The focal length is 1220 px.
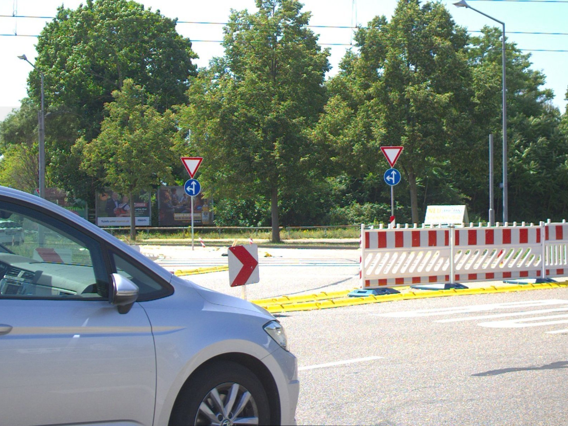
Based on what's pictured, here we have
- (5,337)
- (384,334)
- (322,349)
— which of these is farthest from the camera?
(384,334)

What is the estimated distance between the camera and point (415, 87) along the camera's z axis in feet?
180

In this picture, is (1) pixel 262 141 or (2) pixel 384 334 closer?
(2) pixel 384 334

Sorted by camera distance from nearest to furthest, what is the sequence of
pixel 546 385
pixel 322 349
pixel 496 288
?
pixel 546 385, pixel 322 349, pixel 496 288

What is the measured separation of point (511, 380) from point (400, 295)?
7.67 metres

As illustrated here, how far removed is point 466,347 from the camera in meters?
12.3

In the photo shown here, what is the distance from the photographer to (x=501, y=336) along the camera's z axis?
1329cm

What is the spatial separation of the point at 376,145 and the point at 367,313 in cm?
3870

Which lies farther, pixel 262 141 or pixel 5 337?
pixel 262 141

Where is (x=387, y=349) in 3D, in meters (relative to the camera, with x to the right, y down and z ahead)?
(1.03, 1.34, 12.04)

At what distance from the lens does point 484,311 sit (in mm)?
16238

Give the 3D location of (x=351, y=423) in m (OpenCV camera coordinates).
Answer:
(0.45, 1.38, 8.05)

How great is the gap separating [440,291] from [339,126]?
37.3m

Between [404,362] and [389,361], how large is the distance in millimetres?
205

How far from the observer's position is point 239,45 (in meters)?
60.9

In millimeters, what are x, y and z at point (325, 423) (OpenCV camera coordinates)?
(279, 1396, 8133)

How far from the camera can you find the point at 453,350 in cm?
1205

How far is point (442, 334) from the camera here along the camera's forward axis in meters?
13.5

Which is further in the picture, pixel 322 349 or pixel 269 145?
pixel 269 145

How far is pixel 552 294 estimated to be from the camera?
19.3 meters

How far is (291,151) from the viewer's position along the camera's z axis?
57911 millimetres

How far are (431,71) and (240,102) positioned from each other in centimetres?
939

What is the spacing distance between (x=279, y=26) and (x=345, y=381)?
168ft
